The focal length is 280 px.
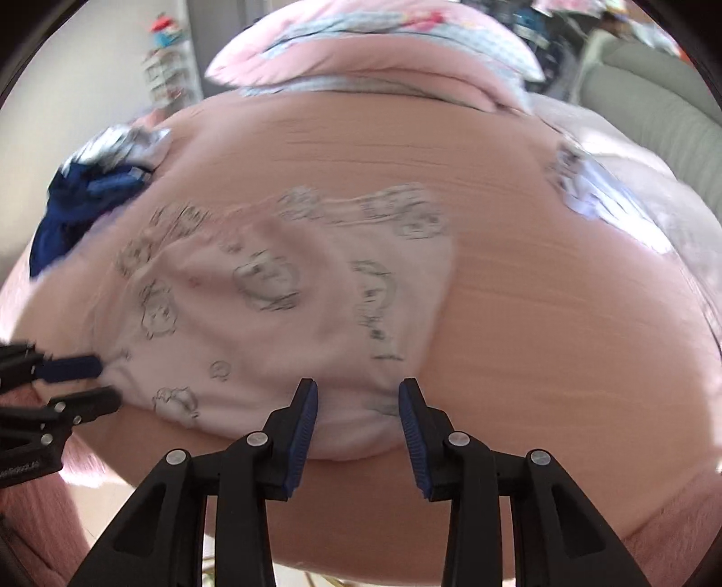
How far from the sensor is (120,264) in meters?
0.19

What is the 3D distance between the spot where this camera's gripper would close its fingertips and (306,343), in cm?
3.3

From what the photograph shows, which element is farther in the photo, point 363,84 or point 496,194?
point 363,84

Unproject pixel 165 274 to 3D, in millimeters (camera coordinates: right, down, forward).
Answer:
(-131, -24, 156)

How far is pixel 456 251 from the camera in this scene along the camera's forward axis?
18.5 cm

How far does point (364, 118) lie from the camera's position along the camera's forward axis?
1.266 ft

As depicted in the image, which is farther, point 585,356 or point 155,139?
point 155,139

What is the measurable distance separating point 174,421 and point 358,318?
11.9cm

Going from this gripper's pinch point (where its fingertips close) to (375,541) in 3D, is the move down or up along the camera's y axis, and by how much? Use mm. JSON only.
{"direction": "down", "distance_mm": 62}

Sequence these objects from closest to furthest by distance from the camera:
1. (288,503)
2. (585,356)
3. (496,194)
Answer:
(288,503)
(585,356)
(496,194)

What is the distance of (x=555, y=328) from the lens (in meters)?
0.14

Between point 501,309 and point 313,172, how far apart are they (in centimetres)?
22.6

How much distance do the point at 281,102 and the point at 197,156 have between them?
315 mm

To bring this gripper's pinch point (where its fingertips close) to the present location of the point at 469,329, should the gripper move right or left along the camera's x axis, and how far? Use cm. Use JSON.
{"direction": "right", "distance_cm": 6.2}

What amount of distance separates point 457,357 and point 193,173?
15.63 inches

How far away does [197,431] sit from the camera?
0.394 ft

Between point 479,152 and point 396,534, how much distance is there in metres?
0.39

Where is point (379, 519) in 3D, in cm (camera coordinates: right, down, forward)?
(1.0, 9.0, 9.5)

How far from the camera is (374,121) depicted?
37.3 centimetres

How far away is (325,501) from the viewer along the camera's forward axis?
3.97 inches

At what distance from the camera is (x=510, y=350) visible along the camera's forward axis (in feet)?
0.45

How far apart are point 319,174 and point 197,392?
234 mm

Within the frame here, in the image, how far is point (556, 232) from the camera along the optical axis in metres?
0.20

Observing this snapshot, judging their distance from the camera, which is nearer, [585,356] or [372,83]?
[585,356]

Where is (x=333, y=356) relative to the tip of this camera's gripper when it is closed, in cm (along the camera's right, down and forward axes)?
(-1.2, -1.6, -0.6)

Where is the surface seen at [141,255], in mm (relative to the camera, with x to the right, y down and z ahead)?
(-200, -51, 196)

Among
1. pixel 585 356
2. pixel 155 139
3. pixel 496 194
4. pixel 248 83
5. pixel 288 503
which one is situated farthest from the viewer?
pixel 248 83
